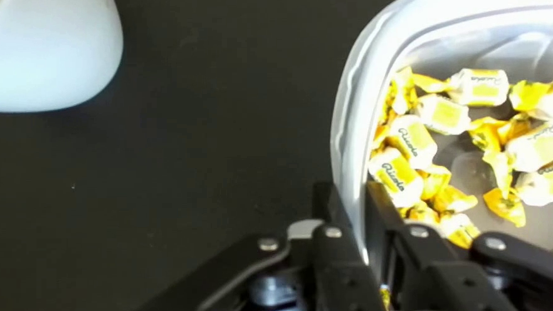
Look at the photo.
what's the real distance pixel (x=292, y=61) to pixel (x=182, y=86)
The 3D distance between pixel (x=292, y=61) and pixel (x=182, y=86) comes to 5.6 cm.

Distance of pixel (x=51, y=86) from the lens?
The camera sees pixel (x=51, y=86) at a depth of 17.6 cm.

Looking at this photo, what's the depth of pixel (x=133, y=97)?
From the lens, pixel (x=133, y=97) is about 23.0 cm away.

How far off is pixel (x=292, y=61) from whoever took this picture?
Pixel (x=292, y=61) has a depth from the camera of 22.9 cm.

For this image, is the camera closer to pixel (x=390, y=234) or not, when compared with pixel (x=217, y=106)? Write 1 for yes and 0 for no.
1

